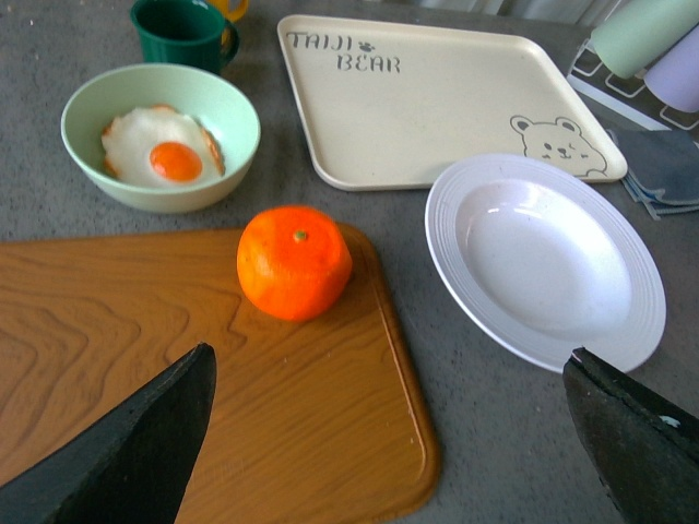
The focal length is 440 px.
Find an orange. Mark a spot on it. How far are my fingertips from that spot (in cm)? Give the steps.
Where the fingertips would meet: pixel (387, 359), depth ≈ 10.2 cm
Orange: pixel (295, 261), depth ≈ 25.1 cm
Ahead = object depth - fingertip depth = 25.1 - 10.2 = 14.9 cm
Right of the fingertips ≈ -3.9 cm
Down from the fingertips ≈ -2.5 cm
Straight-line distance = sqrt(ahead^2 + right^2 + down^2) = sqrt(14.9^2 + (-3.9)^2 + (-2.5)^2) = 15.6 cm
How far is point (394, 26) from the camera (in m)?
0.537
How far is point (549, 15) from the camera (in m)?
0.682
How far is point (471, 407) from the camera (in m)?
0.296
